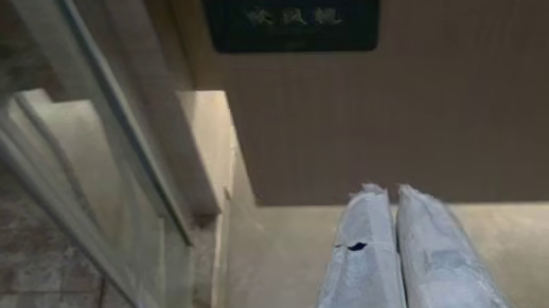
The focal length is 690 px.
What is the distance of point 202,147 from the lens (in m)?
0.69

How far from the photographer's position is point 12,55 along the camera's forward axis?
37.5 cm

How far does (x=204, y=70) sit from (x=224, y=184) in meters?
0.19

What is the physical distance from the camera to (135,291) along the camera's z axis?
0.54 metres

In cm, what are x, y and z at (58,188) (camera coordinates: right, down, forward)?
(-12.5, 2.3, 41.1)

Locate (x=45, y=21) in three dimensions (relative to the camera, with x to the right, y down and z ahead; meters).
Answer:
(-0.131, -0.074, 0.419)

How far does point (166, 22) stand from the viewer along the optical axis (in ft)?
1.89

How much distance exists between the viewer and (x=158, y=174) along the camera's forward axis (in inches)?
25.45

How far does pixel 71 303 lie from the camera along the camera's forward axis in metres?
0.77

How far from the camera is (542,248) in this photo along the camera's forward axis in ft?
2.54

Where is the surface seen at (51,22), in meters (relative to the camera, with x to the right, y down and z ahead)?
(-0.131, -0.075, 0.429)

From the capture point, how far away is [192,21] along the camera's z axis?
1.991ft

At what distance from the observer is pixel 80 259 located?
0.78 m

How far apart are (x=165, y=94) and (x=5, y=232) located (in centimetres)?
34.1
